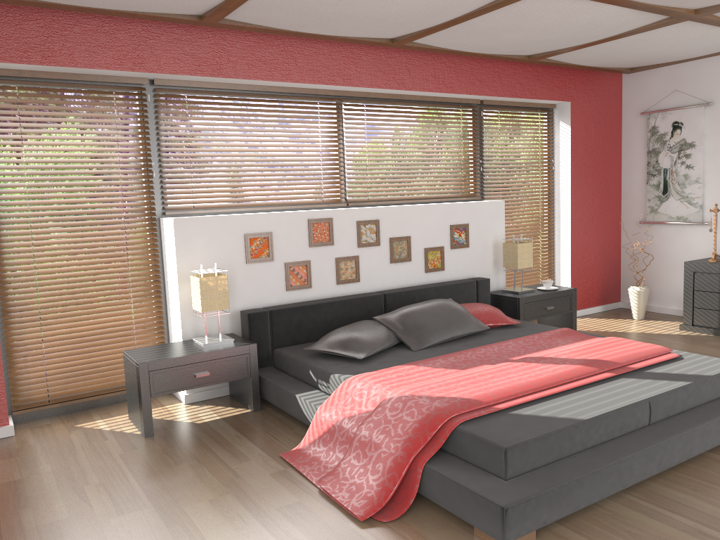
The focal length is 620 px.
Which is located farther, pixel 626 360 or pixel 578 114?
pixel 578 114

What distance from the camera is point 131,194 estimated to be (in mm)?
4022

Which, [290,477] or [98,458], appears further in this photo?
[98,458]

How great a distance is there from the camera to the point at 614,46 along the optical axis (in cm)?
481

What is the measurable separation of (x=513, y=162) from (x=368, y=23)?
2.57 metres

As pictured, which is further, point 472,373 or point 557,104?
point 557,104

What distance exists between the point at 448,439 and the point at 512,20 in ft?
8.79

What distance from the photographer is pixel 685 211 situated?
593cm

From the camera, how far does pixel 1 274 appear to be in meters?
3.68

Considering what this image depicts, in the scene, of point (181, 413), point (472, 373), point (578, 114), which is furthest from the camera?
point (578, 114)

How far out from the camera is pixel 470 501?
231 cm

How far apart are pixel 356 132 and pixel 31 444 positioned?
308 centimetres

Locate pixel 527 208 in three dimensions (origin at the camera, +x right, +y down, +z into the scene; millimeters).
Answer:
(1641, -602, 6103)

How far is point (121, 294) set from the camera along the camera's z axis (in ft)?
13.3

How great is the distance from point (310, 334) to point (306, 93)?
1810 mm

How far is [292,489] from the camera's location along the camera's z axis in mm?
2784

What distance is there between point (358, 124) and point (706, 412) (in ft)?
10.3

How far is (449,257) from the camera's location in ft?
16.9

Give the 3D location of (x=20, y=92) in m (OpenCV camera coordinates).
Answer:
(-2.02, -1.05, 3.70)

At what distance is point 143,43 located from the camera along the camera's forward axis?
151 inches

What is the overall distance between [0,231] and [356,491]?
261 centimetres

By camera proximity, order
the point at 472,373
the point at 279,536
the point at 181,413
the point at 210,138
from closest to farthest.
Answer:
the point at 279,536, the point at 472,373, the point at 181,413, the point at 210,138

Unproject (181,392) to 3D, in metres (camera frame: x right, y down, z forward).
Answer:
(-1.17, 0.80, 4.08)
